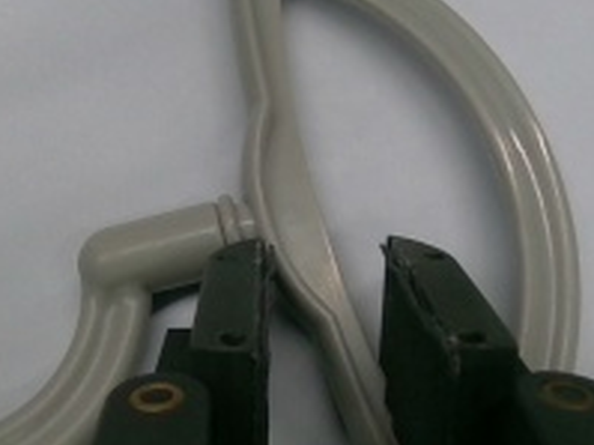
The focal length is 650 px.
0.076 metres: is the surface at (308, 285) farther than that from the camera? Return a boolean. true
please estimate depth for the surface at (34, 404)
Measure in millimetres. 103 millimetres
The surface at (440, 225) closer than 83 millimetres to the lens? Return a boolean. false
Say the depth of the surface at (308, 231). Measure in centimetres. 10.3 centimetres
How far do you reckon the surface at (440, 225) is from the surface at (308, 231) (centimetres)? 2.8 centimetres
